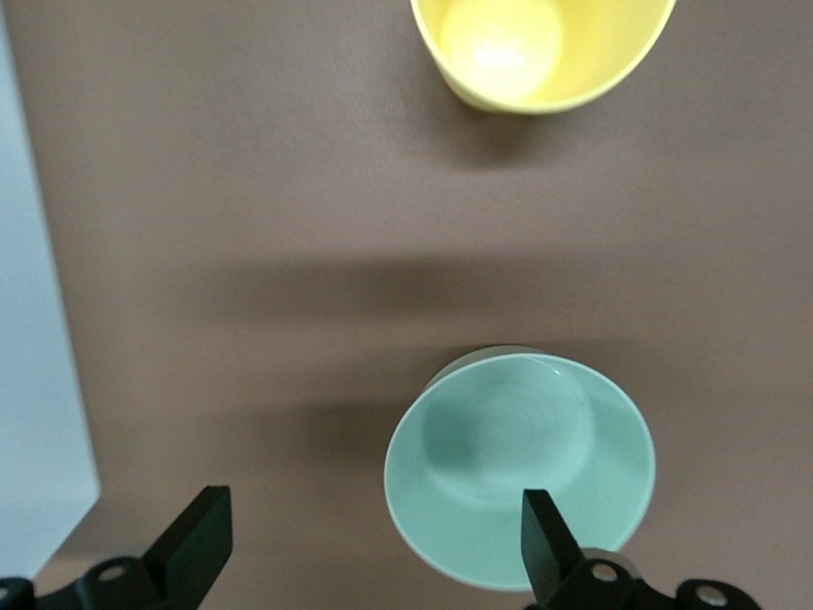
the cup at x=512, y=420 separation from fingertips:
11.6 centimetres
